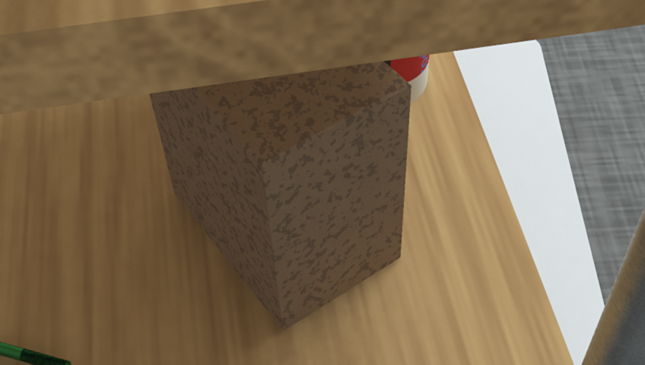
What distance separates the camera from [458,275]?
0.358 meters

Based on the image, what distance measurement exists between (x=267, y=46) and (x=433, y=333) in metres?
0.204

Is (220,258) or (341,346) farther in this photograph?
(220,258)

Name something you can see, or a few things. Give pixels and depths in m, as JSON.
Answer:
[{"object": "bolt", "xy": [30, 356], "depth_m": 0.333}]

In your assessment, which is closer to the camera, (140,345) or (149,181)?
(140,345)

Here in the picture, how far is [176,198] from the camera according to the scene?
0.387 metres

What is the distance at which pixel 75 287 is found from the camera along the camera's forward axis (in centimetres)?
36.0

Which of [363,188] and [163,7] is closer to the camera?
[163,7]

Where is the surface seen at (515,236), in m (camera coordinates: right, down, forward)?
(0.079, 0.022, 0.369)

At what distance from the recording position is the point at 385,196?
324mm

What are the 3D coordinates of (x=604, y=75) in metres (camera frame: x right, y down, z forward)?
(0.141, -0.054, 0.453)

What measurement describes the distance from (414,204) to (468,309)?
0.055 m

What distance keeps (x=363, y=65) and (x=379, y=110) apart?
1.8 centimetres

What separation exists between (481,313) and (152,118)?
0.578ft

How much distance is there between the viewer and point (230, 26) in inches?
6.19

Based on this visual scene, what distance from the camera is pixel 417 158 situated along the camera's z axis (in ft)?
1.303

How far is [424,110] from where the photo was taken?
41.5cm

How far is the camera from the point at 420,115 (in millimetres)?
413
